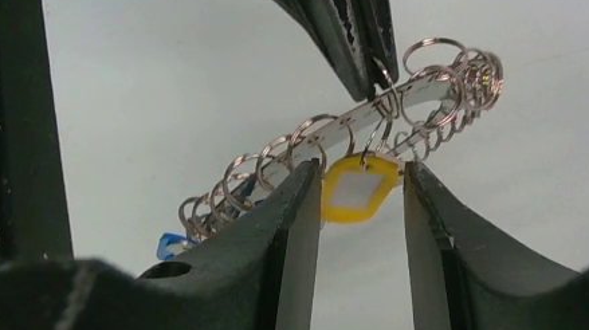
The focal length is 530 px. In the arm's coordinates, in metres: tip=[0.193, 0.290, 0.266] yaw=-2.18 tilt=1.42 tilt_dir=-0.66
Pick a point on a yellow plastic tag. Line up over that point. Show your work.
Yellow plastic tag: at (357, 184)
Going straight down, the gripper lands at: (335, 208)
Gap right in the picture: about 0.005 m
Gap up in the picture: about 0.006 m
Picture right, in the arm's axes = (cos(yaw), sin(yaw)) = (cos(-2.18), sin(-2.18)) = (-0.572, -0.820)
Picture up, in the arm's axes = (-sin(yaw), cos(yaw)) = (0.820, -0.572)
Move = gap right * picture right + gap up * picture up = 0.005 * (-0.572, -0.820) + 0.006 * (0.820, -0.572) = (0.002, -0.008) m
Goal = tip + move = (0.193, 0.290) + (0.002, -0.008) = (0.195, 0.282) m
Length of the move = sqrt(0.002^2 + (-0.008)^2) = 0.008 m
Lined up before moving (within 0.02 m)? 0.008 < 0.02, so yes
